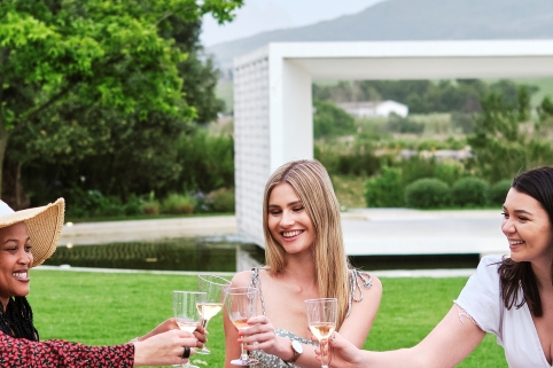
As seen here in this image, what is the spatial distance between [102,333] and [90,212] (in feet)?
66.3

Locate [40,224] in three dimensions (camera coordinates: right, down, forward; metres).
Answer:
(-0.89, 0.15, 4.68)

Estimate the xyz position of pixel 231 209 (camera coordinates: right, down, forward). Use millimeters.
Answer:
(-1110, 617, 30465)

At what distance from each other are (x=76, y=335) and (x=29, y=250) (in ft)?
16.0

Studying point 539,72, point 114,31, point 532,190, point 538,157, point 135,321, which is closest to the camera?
point 532,190

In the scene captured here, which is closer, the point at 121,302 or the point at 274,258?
the point at 274,258

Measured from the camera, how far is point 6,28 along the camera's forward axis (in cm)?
1654

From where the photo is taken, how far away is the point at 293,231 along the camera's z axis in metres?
4.60

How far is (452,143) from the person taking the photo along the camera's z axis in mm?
40085

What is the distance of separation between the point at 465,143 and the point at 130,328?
106 feet

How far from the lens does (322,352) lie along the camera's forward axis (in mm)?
3661

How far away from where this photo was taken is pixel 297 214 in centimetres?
458

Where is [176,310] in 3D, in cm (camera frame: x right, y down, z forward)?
(-30, 38, 373)

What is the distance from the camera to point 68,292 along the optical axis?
12.1m

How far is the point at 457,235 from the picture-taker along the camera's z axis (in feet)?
59.8

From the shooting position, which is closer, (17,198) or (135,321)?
(135,321)

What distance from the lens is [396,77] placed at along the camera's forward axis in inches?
884

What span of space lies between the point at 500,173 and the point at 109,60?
1256cm

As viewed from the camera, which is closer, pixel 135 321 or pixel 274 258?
pixel 274 258

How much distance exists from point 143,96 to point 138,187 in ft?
42.7

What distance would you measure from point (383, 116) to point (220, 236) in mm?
50222

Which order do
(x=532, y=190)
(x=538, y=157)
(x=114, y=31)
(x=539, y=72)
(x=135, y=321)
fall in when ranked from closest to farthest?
1. (x=532, y=190)
2. (x=135, y=321)
3. (x=114, y=31)
4. (x=539, y=72)
5. (x=538, y=157)

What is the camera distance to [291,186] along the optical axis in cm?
453
